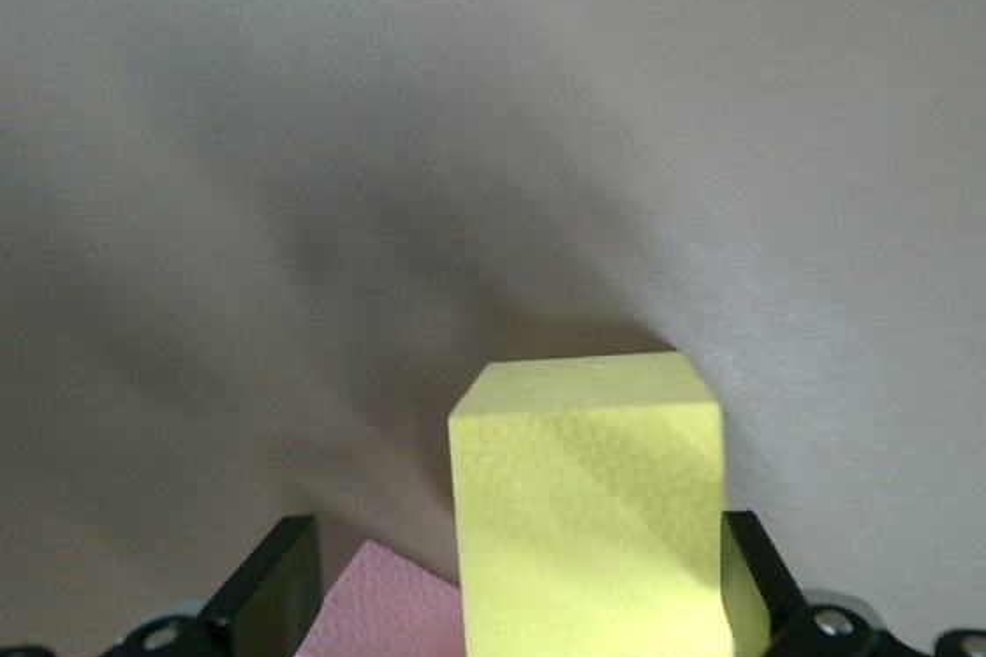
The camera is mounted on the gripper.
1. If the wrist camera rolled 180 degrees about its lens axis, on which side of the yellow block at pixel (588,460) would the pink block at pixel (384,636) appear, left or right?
right
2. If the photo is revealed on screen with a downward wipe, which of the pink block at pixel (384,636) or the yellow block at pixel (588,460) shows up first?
the yellow block
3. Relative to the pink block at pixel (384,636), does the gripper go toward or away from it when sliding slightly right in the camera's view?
away from
